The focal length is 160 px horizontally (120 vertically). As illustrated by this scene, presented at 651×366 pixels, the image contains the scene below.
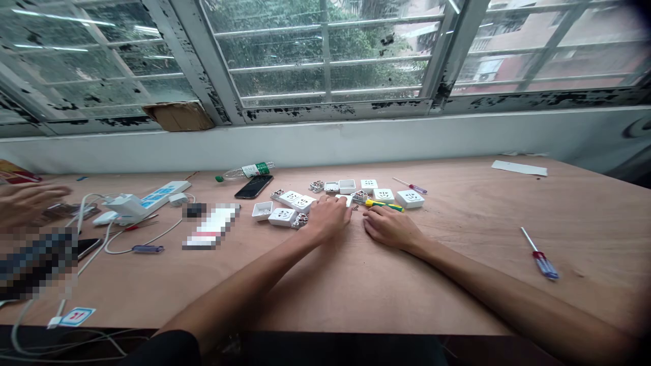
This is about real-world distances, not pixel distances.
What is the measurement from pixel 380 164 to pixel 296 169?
361 mm

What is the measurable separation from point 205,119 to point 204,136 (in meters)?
0.081

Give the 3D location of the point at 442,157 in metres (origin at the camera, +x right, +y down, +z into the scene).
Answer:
(0.496, -0.145, 0.674)

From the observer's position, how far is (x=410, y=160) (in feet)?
2.230

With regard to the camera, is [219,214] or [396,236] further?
[219,214]

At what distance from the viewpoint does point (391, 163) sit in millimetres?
663

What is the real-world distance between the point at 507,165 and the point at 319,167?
0.697 meters

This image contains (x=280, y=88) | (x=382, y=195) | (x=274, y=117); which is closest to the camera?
(x=382, y=195)

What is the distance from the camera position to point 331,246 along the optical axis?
0.344 m

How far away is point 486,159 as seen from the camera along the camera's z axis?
25.24 inches

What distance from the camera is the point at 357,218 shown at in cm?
40.5

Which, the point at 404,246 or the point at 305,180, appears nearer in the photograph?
the point at 404,246

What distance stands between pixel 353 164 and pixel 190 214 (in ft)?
1.984

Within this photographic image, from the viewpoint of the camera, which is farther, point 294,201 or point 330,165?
point 330,165

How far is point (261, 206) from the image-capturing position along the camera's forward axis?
45.5 cm

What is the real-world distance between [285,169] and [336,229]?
19.18 inches

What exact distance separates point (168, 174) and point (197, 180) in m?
0.211

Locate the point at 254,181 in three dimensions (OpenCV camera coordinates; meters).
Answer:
(-0.286, -0.011, 0.648)

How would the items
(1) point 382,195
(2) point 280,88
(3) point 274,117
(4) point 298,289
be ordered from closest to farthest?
1. (4) point 298,289
2. (1) point 382,195
3. (2) point 280,88
4. (3) point 274,117

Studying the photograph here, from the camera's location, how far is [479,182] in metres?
0.503

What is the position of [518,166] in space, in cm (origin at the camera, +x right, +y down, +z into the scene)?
(69.5, -8.0, 57.2)

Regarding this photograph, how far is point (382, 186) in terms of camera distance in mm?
518

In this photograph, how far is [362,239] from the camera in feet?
1.156
